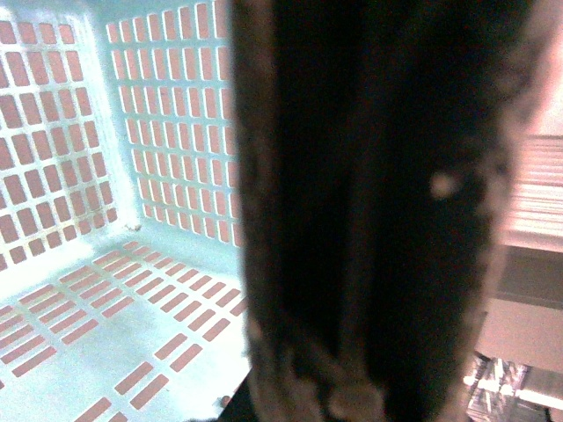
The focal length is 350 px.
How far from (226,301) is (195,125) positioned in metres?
0.135

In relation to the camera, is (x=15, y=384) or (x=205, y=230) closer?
(x=15, y=384)

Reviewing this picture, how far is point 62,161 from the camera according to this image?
0.924 feet

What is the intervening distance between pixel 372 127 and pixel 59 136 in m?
0.279

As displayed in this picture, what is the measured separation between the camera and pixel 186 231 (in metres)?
0.316

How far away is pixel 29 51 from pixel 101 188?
0.115 meters

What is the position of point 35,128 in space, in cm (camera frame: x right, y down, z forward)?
(-18.4, -6.5, 26.1)

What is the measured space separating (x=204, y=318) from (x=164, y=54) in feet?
0.639

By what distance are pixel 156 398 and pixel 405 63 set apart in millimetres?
219

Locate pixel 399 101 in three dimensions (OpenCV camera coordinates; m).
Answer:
(0.027, -0.026, 0.079)

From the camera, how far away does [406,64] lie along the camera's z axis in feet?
0.252

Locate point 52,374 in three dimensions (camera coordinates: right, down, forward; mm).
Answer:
(-146, 101, 222)

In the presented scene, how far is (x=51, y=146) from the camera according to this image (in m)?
0.272

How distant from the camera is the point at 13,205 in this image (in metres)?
0.266

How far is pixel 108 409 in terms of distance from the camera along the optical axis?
8.02 inches

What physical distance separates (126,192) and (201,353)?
6.86 inches

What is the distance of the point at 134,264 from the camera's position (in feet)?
0.984

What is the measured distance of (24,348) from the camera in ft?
0.780

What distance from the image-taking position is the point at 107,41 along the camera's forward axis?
269mm
